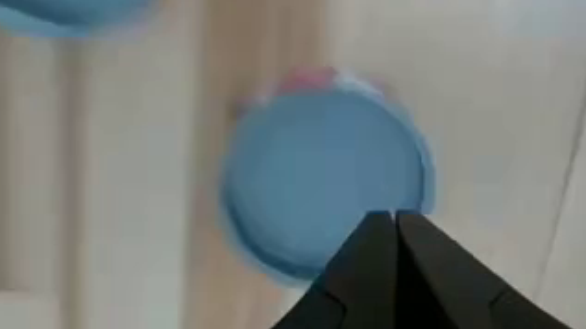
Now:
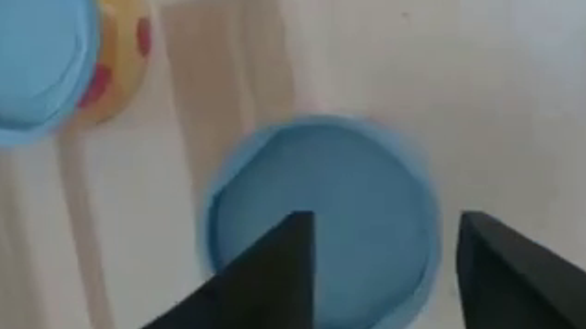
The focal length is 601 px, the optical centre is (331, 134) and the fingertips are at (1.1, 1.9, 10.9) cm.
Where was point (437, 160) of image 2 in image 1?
[425, 127]
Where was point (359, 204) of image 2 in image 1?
[362, 168]
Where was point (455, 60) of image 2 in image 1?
[468, 49]
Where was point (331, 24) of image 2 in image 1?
out of view
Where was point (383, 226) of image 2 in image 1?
[376, 189]
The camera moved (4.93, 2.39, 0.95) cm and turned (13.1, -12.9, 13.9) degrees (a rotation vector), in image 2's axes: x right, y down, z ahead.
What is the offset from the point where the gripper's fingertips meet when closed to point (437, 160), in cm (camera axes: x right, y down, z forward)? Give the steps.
In image 1: (425, 127)
Lens distortion: small
With the camera's turn undone = (425, 127) rotated by (-13.1, 12.9, -13.9) degrees = (586, 228)
Shift in x = 586 - 437 = 149 px
Pixels from centre = 586 - 331 = 255 px
Depth = (focal length * move right - pixels from centre * move ahead) / shift = (601 * 4.93 - 255 * 0.95) / 149 = (2962.93 - 242.25) / 149 = 2720.68 / 149 = 18.3 cm
Right of the camera = (x - centre x) * depth / focal length = (437 - 331) * 18.3 / 601 = 3.2 cm
Down from the camera = (y - centre y) * depth / focal length = (160 - 134) * 18.3 / 601 = 0.8 cm
From the fingertips = (right, down, depth) - fingertips = (3.2, 0.8, 18.3) - (1.1, 1.9, 10.9) = (2.1, -1.1, 7.4) cm
Is that point where the fingertips would close? no
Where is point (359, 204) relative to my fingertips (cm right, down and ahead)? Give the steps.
In image 1: (362, 168)
Lens distortion: small
With the camera's turn undone = (362, 168) rotated by (-13.1, 12.9, -13.9) degrees = (531, 287)
Shift in x = 531 - 359 = 172 px
Pixels from centre = 531 - 331 = 200 px
Depth = (focal length * move right - pixels from centre * move ahead) / shift = (601 * 4.93 - 200 * 0.95) / 172 = (2962.93 - 190) / 172 = 2772.93 / 172 = 16.1 cm
Right of the camera = (x - centre x) * depth / focal length = (359 - 331) * 16.1 / 601 = 0.8 cm
Down from the camera = (y - centre y) * depth / focal length = (204 - 134) * 16.1 / 601 = 1.9 cm
From the fingertips = (right, down, depth) - fingertips = (0.8, 1.9, 16.1) - (1.1, 1.9, 10.9) = (-0.3, 0.0, 5.2) cm
Is that point where the fingertips would close? no
